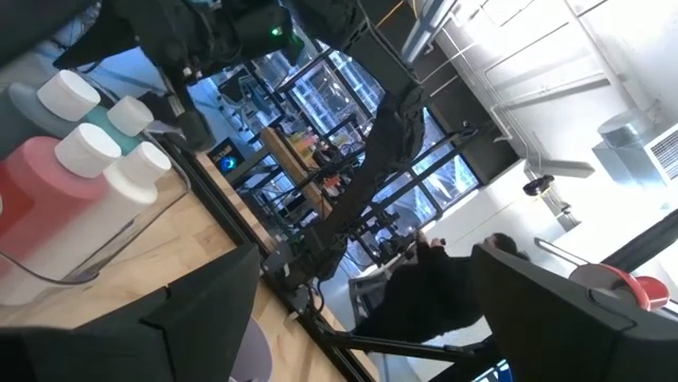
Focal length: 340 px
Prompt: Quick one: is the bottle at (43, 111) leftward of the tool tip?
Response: yes

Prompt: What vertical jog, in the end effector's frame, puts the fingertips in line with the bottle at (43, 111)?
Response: 3.0 cm up

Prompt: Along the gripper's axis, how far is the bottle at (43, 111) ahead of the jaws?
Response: approximately 13.0 cm

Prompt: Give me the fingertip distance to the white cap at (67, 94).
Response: approximately 23.7 cm

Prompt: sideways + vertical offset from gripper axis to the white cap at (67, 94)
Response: 19.1 cm left and 4.1 cm up

